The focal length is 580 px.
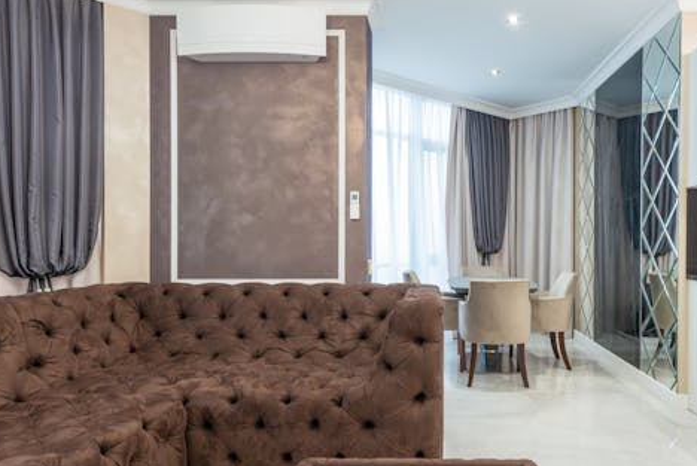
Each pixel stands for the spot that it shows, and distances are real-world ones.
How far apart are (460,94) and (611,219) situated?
7.30ft

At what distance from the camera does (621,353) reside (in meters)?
4.83

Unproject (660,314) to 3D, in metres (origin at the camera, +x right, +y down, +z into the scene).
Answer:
(2.22, 0.58, 3.96)

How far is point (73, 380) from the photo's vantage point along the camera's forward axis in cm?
262

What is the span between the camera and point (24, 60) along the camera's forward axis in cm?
322

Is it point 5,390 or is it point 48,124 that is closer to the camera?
point 5,390

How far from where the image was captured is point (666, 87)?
385 centimetres

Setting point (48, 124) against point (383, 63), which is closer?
point (48, 124)

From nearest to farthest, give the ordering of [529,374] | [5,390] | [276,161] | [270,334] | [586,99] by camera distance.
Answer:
[5,390] < [270,334] < [276,161] < [529,374] < [586,99]

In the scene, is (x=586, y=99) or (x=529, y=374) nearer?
(x=529, y=374)

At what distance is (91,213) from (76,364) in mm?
1069

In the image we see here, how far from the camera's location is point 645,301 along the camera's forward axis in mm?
4208

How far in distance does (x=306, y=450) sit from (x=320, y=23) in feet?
8.02

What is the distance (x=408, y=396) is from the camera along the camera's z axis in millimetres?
2408

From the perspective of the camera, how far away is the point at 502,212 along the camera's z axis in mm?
6894

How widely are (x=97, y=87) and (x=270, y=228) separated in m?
1.29

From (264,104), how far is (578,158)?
412 centimetres

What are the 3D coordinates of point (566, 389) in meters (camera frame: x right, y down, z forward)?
(1.62, 1.16, 4.16)

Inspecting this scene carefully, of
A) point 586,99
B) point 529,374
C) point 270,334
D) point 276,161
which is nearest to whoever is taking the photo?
point 270,334

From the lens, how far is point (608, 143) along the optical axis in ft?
17.1

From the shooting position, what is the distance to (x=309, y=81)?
3.65m

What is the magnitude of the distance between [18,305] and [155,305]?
0.72 meters

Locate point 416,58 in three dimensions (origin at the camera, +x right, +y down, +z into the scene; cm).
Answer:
(61, -155, 517)
